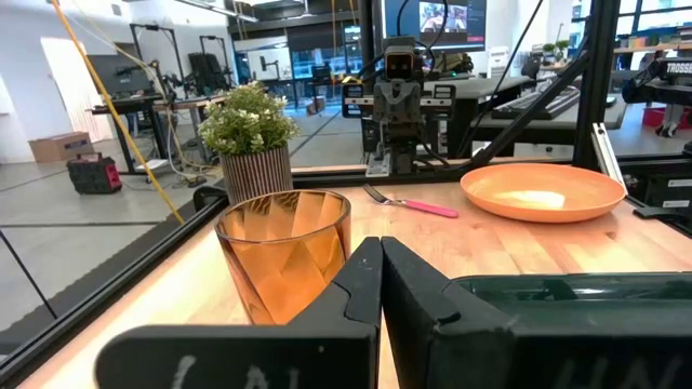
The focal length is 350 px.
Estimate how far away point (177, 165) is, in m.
4.39
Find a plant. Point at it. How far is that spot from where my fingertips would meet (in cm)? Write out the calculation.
Where the fingertips would meet: pixel (381, 259), depth ≈ 11.0 cm
Plant: pixel (245, 128), depth ≈ 59.9 cm
Ahead = object depth - fingertip depth = 59.9 - 11.0 = 48.9 cm
Right of the fingertips ≈ -18.6 cm
Down from the fingertips ≈ -13.9 cm
Distance = sqrt(ahead^2 + right^2 + down^2) = sqrt(48.9^2 + (-18.6)^2 + (-13.9)^2) = 54.1 cm
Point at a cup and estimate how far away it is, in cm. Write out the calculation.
Pixel: (301, 263)
Edges: (232, 273), (349, 233)
Size in pixels = sqrt((349 - 232)^2 + (273 - 233)^2) = 124 px
Real size ≈ 7.6 cm
Distance from the camera = focal length * real size / size in pixels = 350 * 7.6 / 124 = 21.5 cm
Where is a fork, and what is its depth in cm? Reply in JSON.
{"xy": [412, 204], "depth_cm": 62.2}
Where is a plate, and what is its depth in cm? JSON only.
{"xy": [532, 192], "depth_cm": 63.2}
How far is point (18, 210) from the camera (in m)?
3.59
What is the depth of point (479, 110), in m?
1.01
